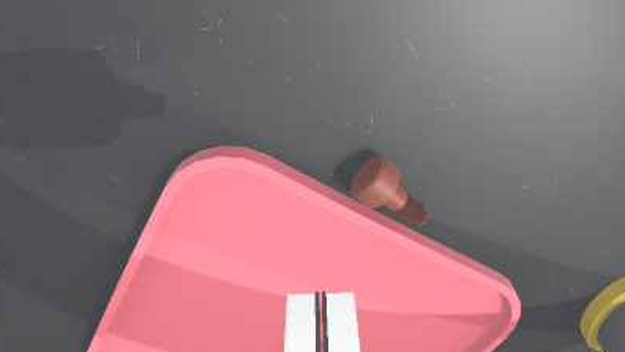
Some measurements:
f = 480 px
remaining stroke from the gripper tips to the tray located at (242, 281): 16.6 cm
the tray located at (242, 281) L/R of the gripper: left
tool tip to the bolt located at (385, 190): 15.1 cm
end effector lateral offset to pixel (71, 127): 16.3 cm left
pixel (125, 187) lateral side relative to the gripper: left
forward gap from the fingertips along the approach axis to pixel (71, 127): 16.4 cm
